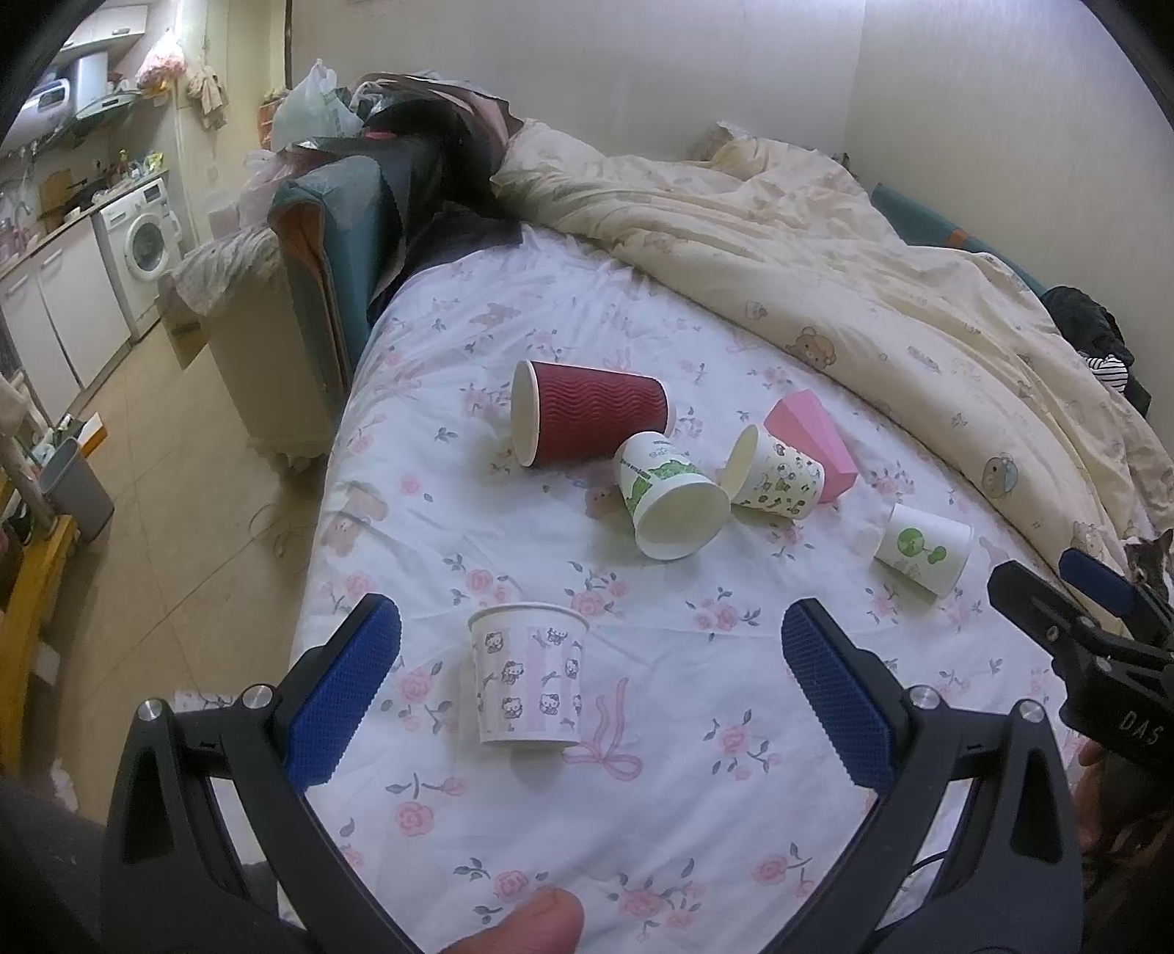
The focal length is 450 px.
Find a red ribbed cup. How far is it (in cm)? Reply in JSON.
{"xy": [569, 412], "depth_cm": 33.7}
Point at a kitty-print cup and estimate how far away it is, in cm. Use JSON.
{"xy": [527, 647], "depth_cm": 21.1}
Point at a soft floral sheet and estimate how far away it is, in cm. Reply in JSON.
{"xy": [703, 806], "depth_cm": 20.4}
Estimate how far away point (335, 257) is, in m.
0.38
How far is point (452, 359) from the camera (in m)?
0.45
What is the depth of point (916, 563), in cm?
30.0
